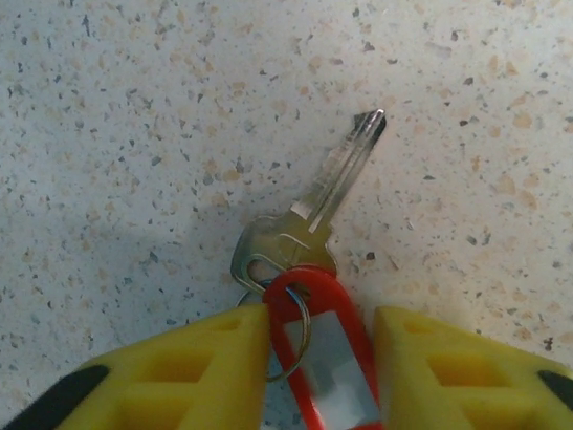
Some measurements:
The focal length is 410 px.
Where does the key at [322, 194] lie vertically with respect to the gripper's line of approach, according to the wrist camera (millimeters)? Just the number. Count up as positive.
+26
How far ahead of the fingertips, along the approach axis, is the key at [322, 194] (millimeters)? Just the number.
15
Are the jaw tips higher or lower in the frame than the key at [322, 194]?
lower
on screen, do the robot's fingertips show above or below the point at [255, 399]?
above
